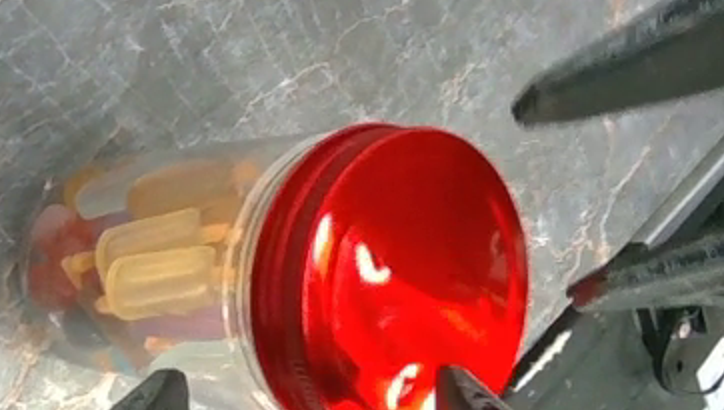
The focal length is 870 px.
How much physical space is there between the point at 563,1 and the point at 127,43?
0.222 metres

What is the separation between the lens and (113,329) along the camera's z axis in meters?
0.198

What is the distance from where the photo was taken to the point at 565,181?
1.325ft

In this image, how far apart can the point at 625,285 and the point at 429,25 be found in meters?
0.210

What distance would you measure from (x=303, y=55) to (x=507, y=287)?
15.2 centimetres

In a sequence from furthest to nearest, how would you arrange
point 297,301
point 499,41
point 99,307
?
point 499,41
point 99,307
point 297,301

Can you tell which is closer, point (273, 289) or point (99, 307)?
point (273, 289)

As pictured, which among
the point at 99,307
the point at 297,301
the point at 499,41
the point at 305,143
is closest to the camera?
the point at 297,301

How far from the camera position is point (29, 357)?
23.4cm

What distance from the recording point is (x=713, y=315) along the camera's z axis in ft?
1.554

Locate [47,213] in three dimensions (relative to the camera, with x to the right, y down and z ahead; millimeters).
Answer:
(-86, 2, 232)

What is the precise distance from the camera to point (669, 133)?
18.40 inches

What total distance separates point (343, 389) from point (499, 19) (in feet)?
0.834

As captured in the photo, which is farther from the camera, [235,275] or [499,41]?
[499,41]

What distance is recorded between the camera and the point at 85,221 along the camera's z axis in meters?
0.210

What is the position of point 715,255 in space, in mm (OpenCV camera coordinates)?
(59, 9, 147)

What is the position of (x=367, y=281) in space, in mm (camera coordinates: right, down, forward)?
(1, 13, 151)

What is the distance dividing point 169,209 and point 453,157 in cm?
6.0

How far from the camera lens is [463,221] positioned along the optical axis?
6.54 inches

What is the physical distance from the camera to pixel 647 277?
151 mm

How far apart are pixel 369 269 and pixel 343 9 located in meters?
0.182

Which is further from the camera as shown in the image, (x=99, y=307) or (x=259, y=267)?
(x=99, y=307)

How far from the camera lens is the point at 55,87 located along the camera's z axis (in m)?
0.242
